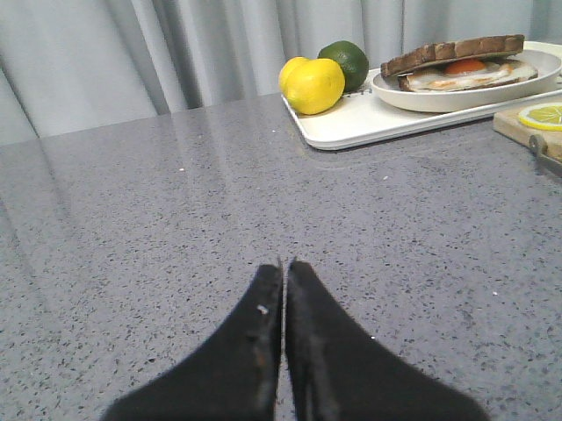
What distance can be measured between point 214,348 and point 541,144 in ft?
1.054

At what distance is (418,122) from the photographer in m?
0.406

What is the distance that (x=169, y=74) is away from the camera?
0.679m

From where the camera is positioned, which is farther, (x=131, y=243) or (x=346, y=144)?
(x=346, y=144)

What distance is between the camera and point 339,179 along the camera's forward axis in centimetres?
35.6

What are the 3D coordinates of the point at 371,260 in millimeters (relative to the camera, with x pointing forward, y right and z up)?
(249, 52, -40)

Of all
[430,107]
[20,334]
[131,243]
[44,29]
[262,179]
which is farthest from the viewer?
[44,29]

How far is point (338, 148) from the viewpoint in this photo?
412 millimetres

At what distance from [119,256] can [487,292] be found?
237mm

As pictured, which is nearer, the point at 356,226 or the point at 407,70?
the point at 356,226

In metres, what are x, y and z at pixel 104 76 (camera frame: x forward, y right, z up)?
(0.657, -0.269, 0.173)

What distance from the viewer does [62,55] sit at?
0.643 metres

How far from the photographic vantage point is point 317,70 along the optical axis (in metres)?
0.508

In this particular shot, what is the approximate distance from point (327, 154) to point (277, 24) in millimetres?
353

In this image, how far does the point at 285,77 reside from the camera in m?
0.566

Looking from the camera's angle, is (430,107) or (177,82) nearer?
(430,107)

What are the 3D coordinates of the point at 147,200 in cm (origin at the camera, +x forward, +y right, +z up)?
(39.2, -12.2, -0.9)

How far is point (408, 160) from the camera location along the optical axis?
365 mm

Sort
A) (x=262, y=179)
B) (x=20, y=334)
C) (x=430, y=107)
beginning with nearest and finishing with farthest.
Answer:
(x=20, y=334)
(x=262, y=179)
(x=430, y=107)

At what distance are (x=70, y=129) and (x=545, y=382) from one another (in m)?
0.708

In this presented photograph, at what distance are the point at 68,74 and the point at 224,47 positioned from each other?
0.792ft

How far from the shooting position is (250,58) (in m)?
0.704

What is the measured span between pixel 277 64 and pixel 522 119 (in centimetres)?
42.5
